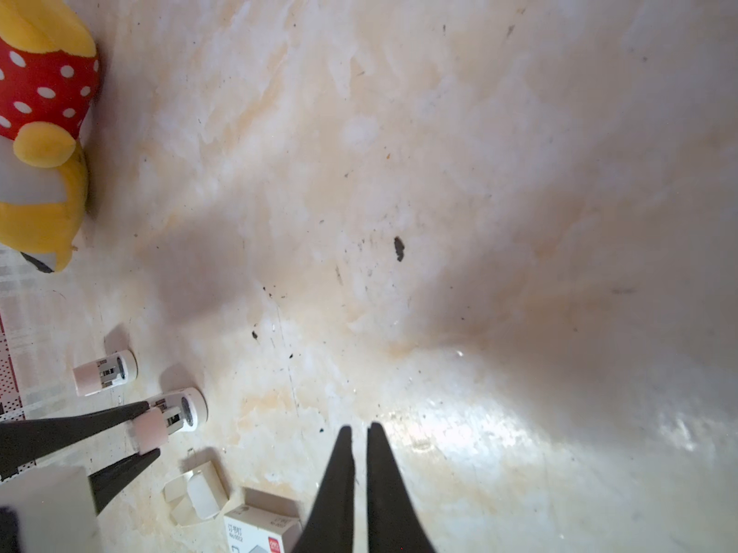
Of the spot at pixel 174,503 and the spot at pixel 566,247, the lower depth value goes to the spot at pixel 566,247.
The z-distance from the camera to the spot at pixel 38,169 is 0.217 m.
Relative to the camera, the spot at pixel 626,382 sits at a depth of 0.094 m.
The spot at pixel 554,340 lies at roughly 0.102 m from the camera.
Seen from the camera, the spot at pixel 418,447 lies at a depth of 0.132 m.
In this image, the depth of the spot at pixel 299,184 is roughly 0.146 m.
The spot at pixel 566,247 and the spot at pixel 299,184 are 0.110 m apart.
